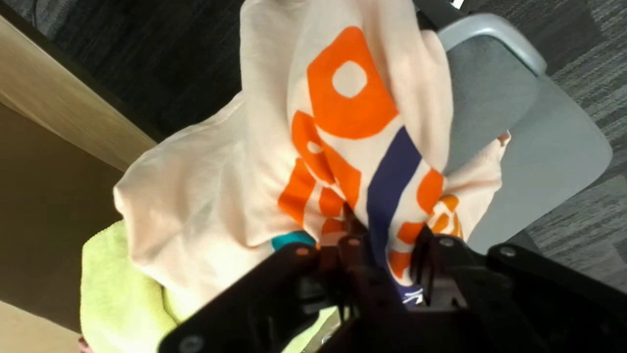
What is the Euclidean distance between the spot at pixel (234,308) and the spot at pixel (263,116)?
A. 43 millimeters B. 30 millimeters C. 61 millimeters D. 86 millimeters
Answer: D. 86 millimeters
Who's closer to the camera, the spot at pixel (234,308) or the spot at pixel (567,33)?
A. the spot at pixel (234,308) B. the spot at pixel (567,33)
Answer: A. the spot at pixel (234,308)
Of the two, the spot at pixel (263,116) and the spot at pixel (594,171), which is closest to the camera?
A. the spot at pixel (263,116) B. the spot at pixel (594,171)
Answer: A. the spot at pixel (263,116)
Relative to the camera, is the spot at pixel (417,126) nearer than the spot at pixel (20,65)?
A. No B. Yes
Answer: B. Yes
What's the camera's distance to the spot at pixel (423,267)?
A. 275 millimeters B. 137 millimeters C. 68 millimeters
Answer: B. 137 millimeters
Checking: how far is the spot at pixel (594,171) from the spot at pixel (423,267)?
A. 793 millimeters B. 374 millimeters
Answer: A. 793 millimeters
